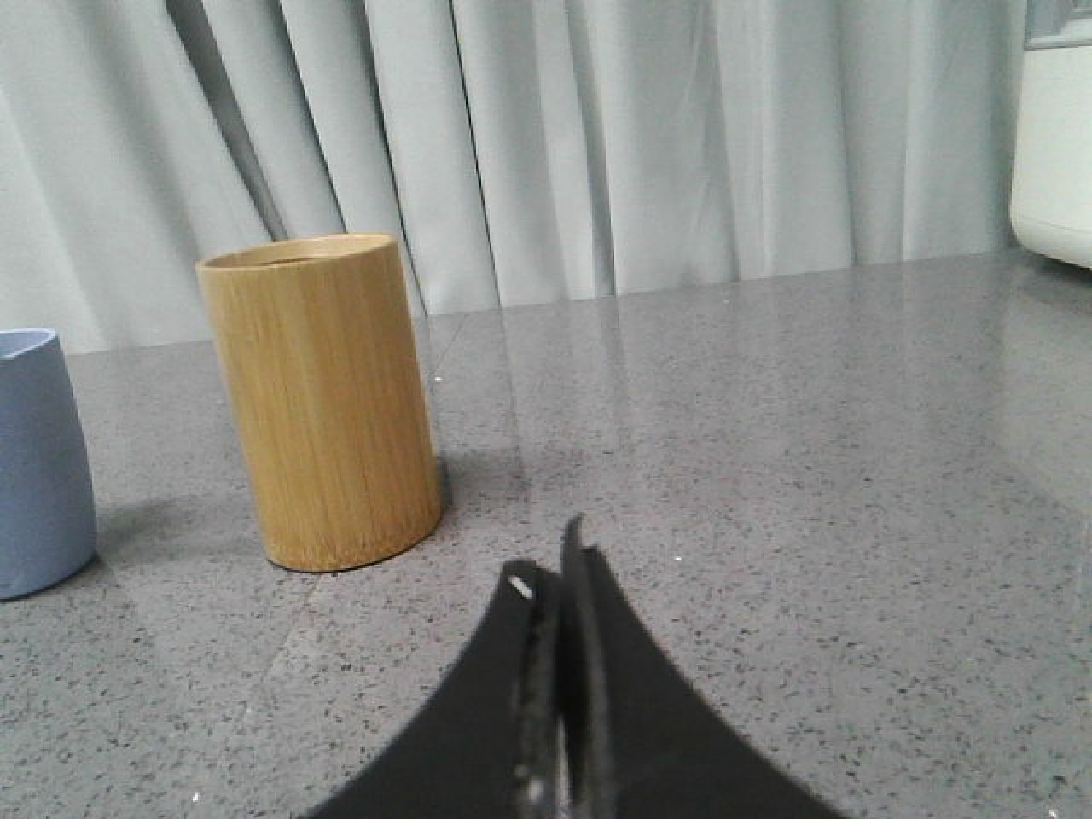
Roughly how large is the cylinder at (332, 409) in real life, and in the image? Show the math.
Actual span ≈ 14.9 cm
Endpoints: (293, 242), (368, 562)
Span in the image = √((368 − 293)² + (562 − 242)²) = 329 px
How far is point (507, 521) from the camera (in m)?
0.379
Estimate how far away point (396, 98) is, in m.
0.725
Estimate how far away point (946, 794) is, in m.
0.211
